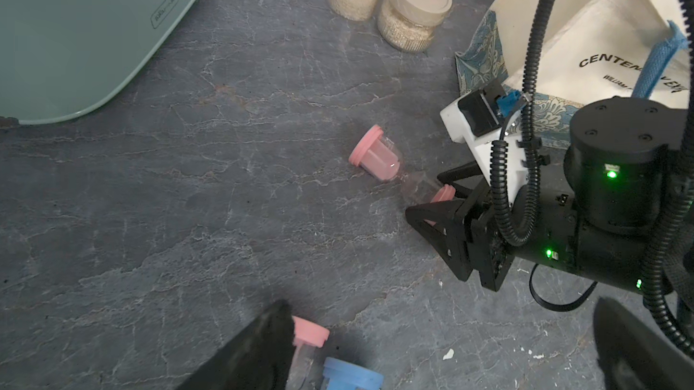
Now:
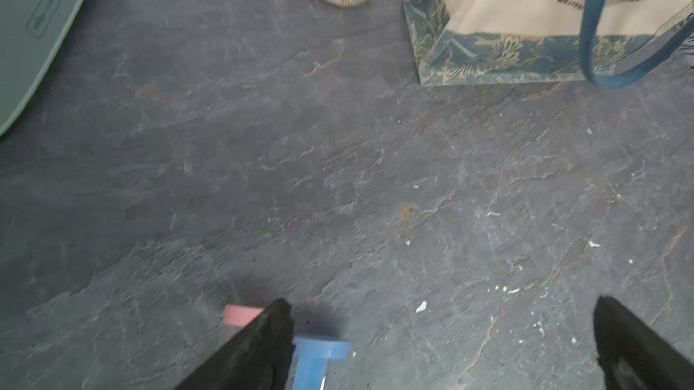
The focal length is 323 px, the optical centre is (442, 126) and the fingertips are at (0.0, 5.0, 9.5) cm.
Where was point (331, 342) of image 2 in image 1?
[361, 368]
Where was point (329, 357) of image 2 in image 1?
[358, 384]
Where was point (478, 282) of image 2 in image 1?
[504, 340]
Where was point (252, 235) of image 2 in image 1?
[298, 245]
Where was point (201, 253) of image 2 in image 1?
[248, 254]
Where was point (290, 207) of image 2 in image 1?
[336, 225]
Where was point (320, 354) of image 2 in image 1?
[350, 379]
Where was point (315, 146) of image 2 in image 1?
[365, 170]
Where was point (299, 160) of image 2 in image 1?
[350, 181]
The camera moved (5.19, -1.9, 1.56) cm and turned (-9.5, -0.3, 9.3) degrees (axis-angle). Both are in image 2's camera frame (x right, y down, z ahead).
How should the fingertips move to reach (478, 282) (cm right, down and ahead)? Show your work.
In image 1: (504, 340)
Lens distortion: small
With the camera's turn undone = (504, 340) rotated by (9.5, 0.3, -9.3) degrees = (527, 259)
Parallax in x = 527 - 478 = 49 px
Pixels from centre = 527 - 442 = 85 px
Depth = (focal length * move right - pixels from centre * move ahead) / parallax = (323 * 5.19 - 85 * 1.56) / 49 = (1676.37 - 132.6) / 49 = 1543.77 / 49 = 31.5 cm
Right of the camera ≈ 3.6 cm
Down from the camera ≈ 14.3 cm
From the fingertips = (right, down, depth) - fingertips = (3.6, 14.3, 31.5) - (0.0, 5.0, 9.5) = (3.6, 9.3, 22.0) cm
Would closing now pinch that exact spot? no
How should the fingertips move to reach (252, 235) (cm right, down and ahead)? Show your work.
In image 1: (298, 245)
Lens distortion: small
With the camera's turn undone = (298, 245) rotated by (9.5, 0.3, -9.3) degrees = (323, 207)
Parallax in x = 323 - 252 = 71 px
Pixels from centre = 323 - 442 = -119 px
Depth = (focal length * move right - pixels from centre * move ahead) / parallax = (323 * 5.19 - (-119) * 1.56) / 71 = (1676.37 - (-185.64)) / 71 = 1862.01 / 71 = 26.2 cm
Right of the camera ≈ -15.4 cm
Down from the camera ≈ 8.3 cm
From the fingertips = (right, down, depth) - fingertips = (-15.4, 8.3, 26.2) - (0.0, 5.0, 9.5) = (-15.4, 3.3, 16.7) cm
Would closing now pinch that exact spot? no
